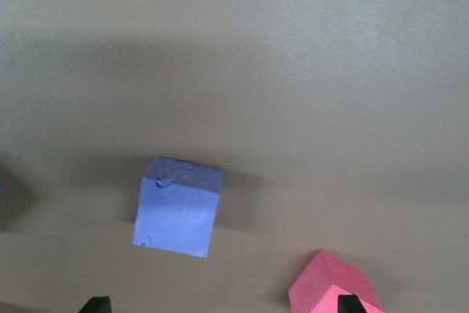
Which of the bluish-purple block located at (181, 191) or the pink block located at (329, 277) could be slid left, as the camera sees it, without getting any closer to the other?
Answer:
the bluish-purple block
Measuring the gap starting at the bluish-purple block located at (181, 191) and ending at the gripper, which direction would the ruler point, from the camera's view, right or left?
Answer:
right
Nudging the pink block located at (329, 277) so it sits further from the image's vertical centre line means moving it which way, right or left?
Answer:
right
